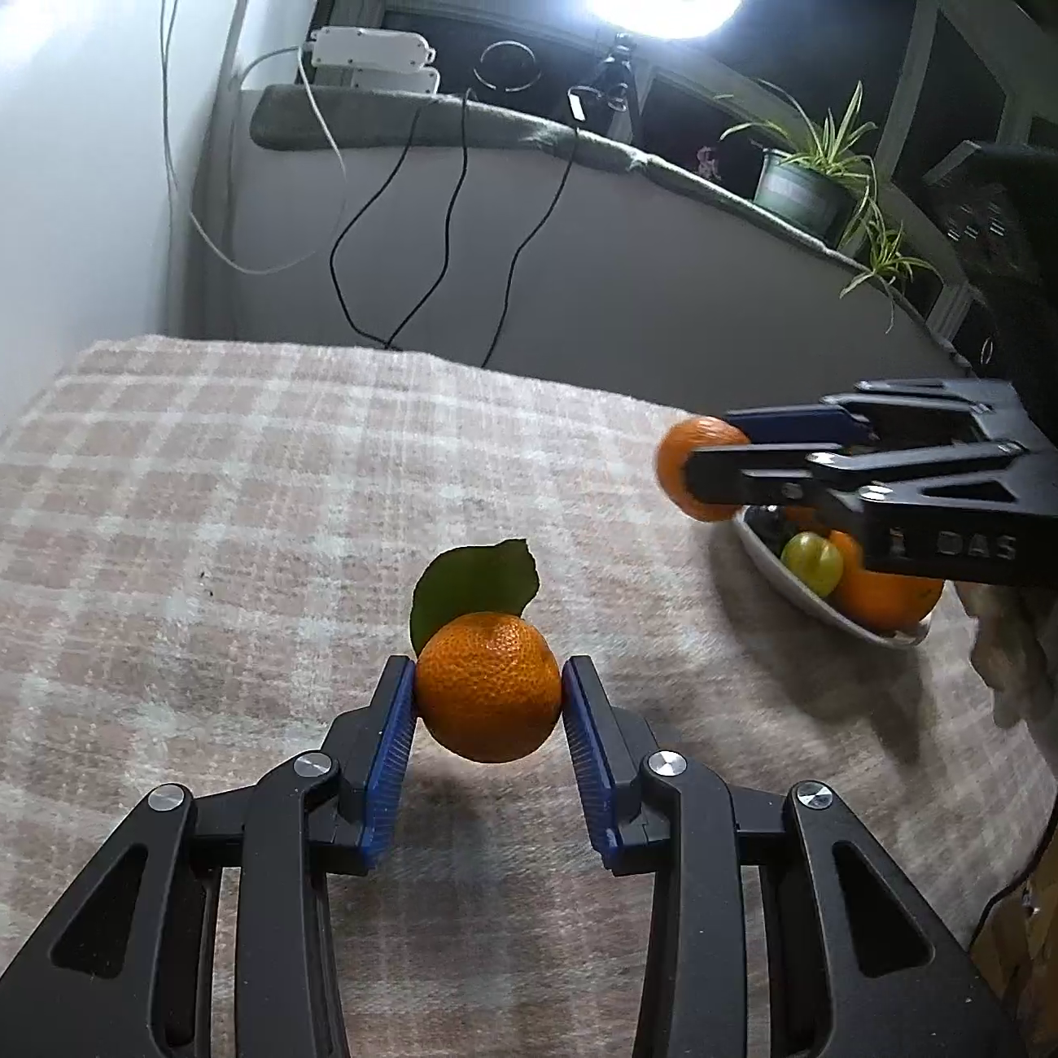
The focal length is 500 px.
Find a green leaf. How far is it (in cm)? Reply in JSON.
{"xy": [497, 578], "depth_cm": 11.7}
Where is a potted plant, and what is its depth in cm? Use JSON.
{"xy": [818, 185], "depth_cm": 46.2}
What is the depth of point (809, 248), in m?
0.50
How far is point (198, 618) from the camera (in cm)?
14.7
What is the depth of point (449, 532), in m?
0.21
